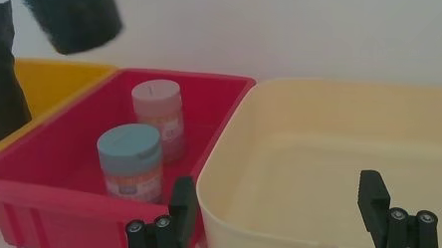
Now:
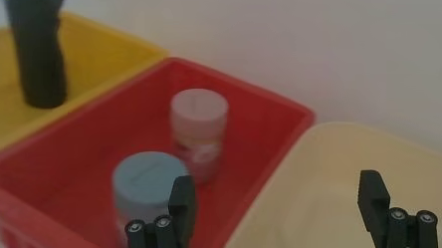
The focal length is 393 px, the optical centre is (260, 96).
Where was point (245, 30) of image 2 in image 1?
[180, 29]
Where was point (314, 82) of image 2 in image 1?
[249, 57]
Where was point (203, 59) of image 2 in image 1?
[150, 65]
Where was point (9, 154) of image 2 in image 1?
out of view
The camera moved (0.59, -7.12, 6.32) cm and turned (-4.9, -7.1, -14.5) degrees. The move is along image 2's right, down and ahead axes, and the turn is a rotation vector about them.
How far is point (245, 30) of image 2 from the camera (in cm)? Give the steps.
In image 1: (180, 29)
Lens distortion: small
Without the rotation = (180, 29) rotated by (4.9, 7.1, 14.5) degrees = (252, -17)
Disparity in y = -17 - 30 = -47 px
Pixels from centre = -17 - 96 = -113 px
Depth = (focal length * move down - pixels from centre * move ahead) / disparity = (393 * (-7.12) - (-113) * 6.32) / (-47) = (-2798.16 - (-714.16)) / (-47) = -2084 / (-47) = 44.3 cm
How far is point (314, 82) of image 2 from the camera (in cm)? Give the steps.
In image 1: (249, 57)
Lens distortion: small
Without the rotation = (249, 57) rotated by (4.9, 7.1, 14.5) degrees = (312, 27)
Disparity in y = 27 - 82 = -55 px
Pixels from centre = 27 - 96 = -69 px
Depth = (focal length * move down - pixels from centre * move ahead) / disparity = (393 * (-7.12) - (-69) * 6.32) / (-55) = (-2798.16 - (-436.08)) / (-55) = -2362.08 / (-55) = 42.9 cm
